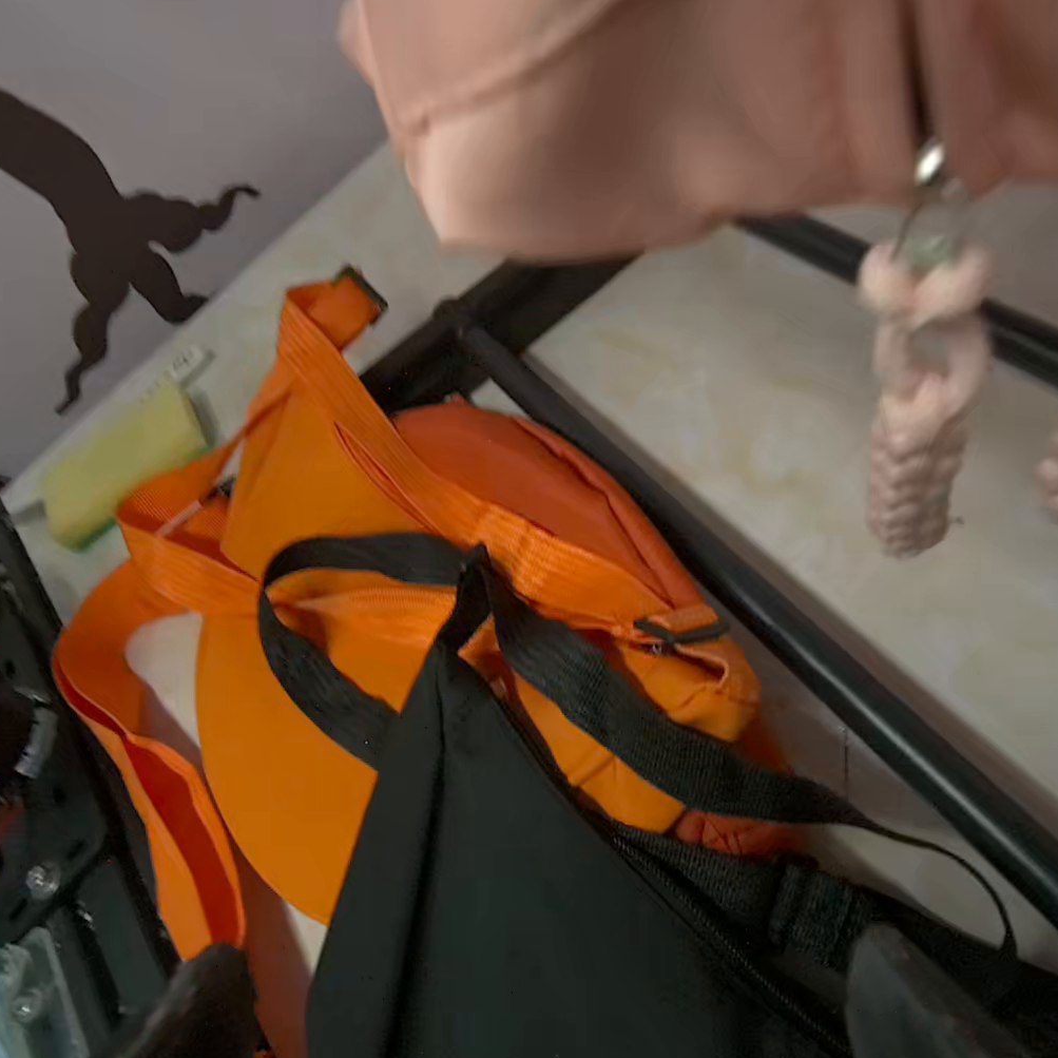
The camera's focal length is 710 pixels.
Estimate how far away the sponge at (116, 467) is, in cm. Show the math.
Real size ≈ 12.2 cm
Opposite edges: (48, 523), (193, 407)
Size in the image = √((193 - 48)² + (523 - 407)²) = 186 px
Distance = focal length × real size / size in the image = 710 × 12.2 / 186 = 46.6 cm
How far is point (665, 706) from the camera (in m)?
0.23
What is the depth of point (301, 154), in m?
0.66
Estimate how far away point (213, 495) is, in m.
0.39
